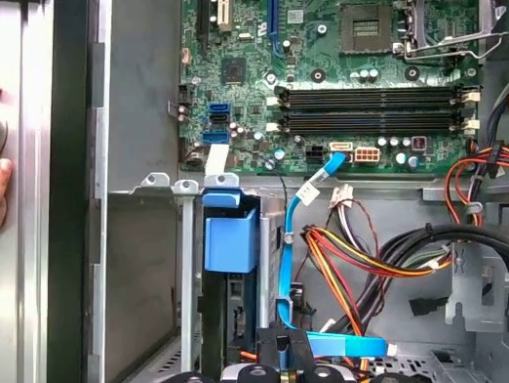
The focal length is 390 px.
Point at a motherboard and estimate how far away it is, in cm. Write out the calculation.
Position in the image: (314, 57)
Edges: (181, 66), (479, 66)
Apparent size = 479 − 181 = 298 px
Real size ≈ 24.3 cm
Distance from the camera = focal length × real size ÷ apparent size = 390 × 24.3 ÷ 298 = 31.8 cm
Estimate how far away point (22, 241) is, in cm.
38.5
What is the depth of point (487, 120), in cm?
30.2
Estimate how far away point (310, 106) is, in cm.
31.4
